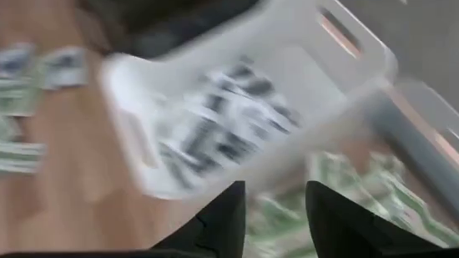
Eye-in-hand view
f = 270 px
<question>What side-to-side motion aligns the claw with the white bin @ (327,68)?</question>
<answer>Right 6.3 cm.</answer>
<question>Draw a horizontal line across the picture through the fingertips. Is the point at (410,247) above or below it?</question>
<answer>Below.</answer>
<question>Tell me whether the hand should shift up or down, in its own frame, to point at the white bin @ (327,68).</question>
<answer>Up.</answer>
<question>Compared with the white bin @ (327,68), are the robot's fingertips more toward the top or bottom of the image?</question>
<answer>Bottom.</answer>
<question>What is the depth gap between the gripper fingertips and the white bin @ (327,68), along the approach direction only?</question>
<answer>18.3 cm.</answer>
